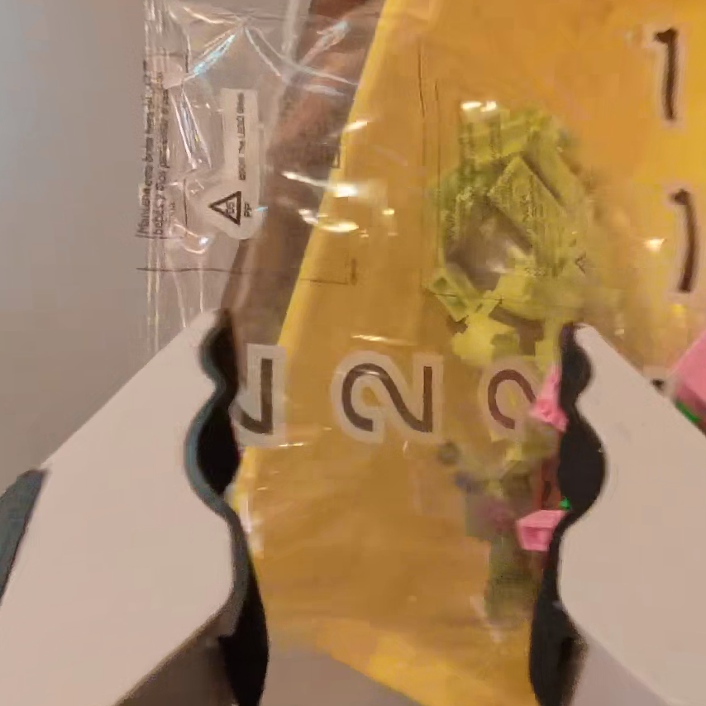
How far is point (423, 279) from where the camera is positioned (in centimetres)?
18.1

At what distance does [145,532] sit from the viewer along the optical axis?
0.272 feet

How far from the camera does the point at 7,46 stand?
0.418 m

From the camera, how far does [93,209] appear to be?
355mm

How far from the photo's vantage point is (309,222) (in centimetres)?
16.7

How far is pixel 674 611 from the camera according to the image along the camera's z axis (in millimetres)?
68

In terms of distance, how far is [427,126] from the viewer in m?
0.187

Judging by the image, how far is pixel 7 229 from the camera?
385 millimetres

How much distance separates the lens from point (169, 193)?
0.531ft
